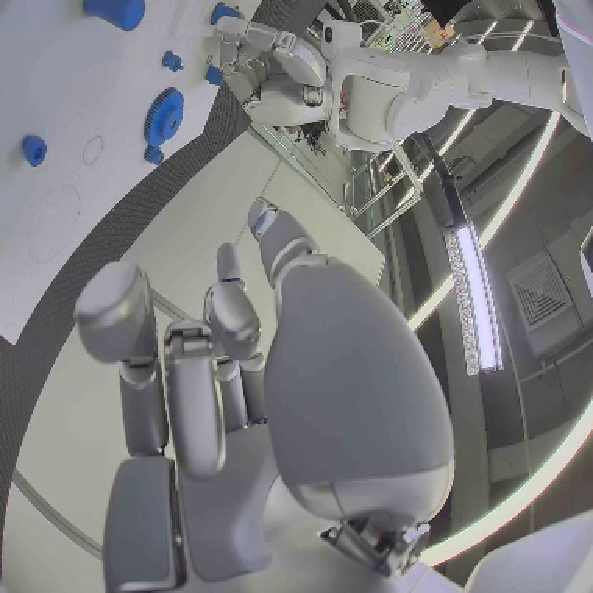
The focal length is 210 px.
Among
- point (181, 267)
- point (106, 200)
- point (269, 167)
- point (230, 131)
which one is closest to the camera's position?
point (106, 200)

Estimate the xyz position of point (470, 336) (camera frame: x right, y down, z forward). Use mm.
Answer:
(517, 93, 506)

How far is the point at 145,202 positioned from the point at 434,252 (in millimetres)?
3082

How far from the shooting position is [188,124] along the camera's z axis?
0.276 m

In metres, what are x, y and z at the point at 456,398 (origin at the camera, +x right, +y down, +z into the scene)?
(1.727, 0.868, 1.816)

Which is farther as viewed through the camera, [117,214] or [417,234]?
[417,234]

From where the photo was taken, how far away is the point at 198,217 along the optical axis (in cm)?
106.8

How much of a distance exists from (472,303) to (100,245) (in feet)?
2.880

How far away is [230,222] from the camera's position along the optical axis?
1.199 metres

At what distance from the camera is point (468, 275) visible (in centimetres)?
53.9

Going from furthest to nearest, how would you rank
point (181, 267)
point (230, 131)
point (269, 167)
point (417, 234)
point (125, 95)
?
point (417, 234), point (269, 167), point (181, 267), point (230, 131), point (125, 95)

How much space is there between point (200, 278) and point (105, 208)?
0.945 metres

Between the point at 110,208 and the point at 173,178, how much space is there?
222 mm

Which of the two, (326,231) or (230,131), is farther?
(326,231)

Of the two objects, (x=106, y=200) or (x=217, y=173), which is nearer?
(x=106, y=200)

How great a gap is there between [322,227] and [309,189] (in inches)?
8.96

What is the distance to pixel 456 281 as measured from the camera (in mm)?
554

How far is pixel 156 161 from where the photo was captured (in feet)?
0.708

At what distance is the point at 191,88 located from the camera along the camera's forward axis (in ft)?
0.702

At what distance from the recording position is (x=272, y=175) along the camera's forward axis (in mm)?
1306

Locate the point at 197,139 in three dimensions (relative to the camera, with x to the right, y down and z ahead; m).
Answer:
(-0.203, -0.263, 0.365)

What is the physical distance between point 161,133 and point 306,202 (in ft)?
4.146

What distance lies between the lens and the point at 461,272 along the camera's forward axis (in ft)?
1.824
